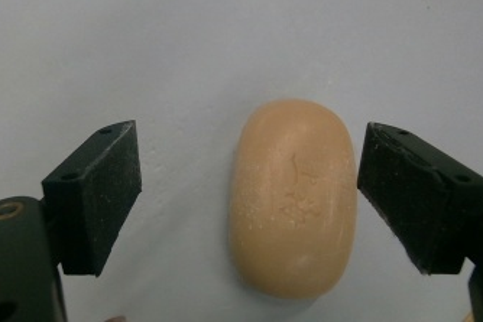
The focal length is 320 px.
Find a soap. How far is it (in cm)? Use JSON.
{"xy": [294, 192], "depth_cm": 13.7}
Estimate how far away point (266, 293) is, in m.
0.139
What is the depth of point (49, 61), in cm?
17.1
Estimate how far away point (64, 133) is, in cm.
16.3
